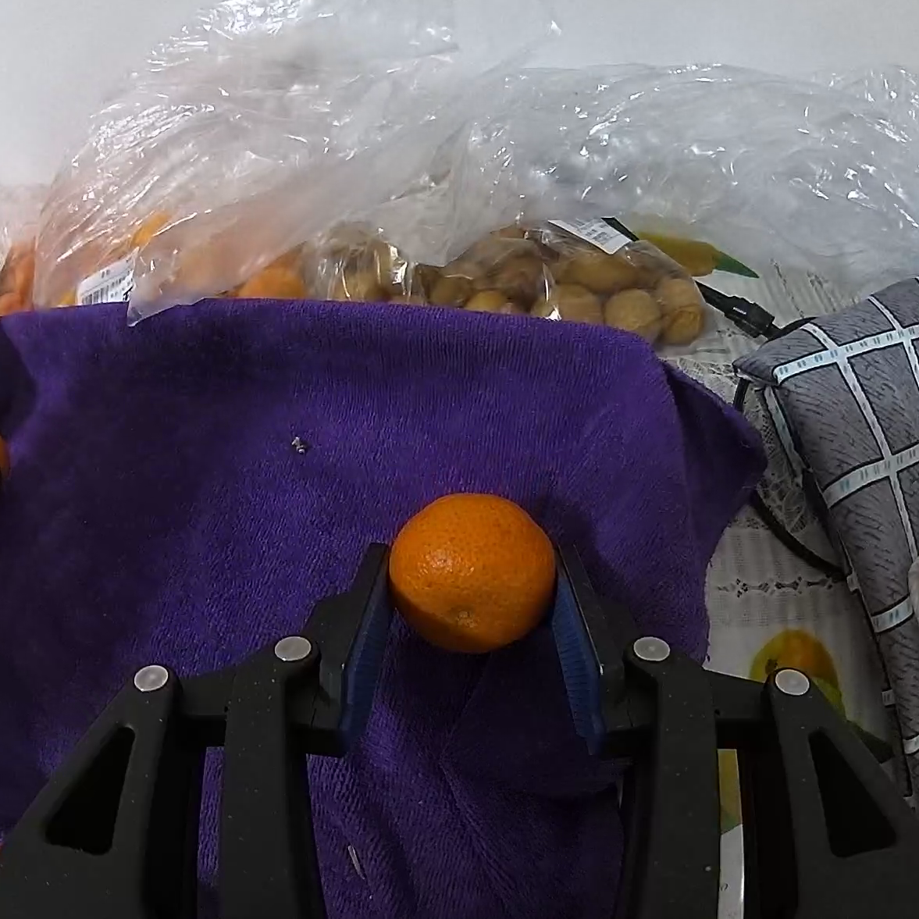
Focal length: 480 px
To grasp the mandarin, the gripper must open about 3.8 cm.
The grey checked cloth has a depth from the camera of 11.8 cm.
